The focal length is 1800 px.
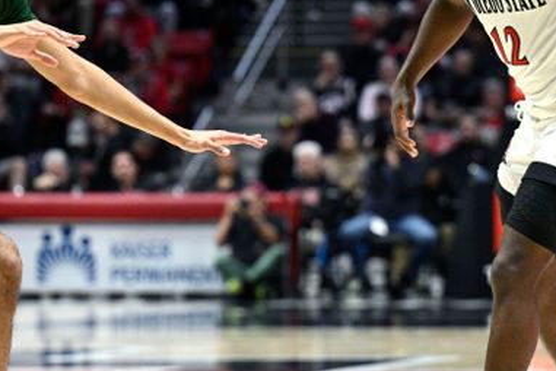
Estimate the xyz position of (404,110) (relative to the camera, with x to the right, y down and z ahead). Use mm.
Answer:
(474, -281, 6723)

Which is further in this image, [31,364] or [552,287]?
[31,364]

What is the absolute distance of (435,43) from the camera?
662cm

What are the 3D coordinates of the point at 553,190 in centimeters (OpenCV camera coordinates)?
(92, 2, 601)

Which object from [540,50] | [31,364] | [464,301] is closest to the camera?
[540,50]

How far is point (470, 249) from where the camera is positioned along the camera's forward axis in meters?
16.9

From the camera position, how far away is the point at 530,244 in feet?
19.5

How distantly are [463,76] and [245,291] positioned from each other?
3713 millimetres

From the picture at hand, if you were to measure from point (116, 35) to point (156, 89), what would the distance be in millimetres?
1173

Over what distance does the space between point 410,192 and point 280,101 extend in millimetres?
3799

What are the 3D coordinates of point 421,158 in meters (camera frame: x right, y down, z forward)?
(1.42, -0.27, 17.90)

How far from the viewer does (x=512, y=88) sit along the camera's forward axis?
15.7 meters

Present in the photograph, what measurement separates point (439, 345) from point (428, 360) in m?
1.11

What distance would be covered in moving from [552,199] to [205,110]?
14862 mm

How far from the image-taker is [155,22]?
21.9 metres

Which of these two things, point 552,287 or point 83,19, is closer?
point 552,287

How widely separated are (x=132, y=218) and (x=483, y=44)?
4.45m

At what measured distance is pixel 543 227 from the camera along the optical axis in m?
5.96

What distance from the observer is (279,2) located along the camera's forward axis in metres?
22.2

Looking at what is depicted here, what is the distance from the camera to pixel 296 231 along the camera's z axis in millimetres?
17932

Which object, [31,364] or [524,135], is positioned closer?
[524,135]

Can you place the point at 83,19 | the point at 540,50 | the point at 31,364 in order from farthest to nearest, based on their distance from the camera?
the point at 83,19, the point at 31,364, the point at 540,50

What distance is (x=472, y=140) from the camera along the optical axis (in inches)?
696
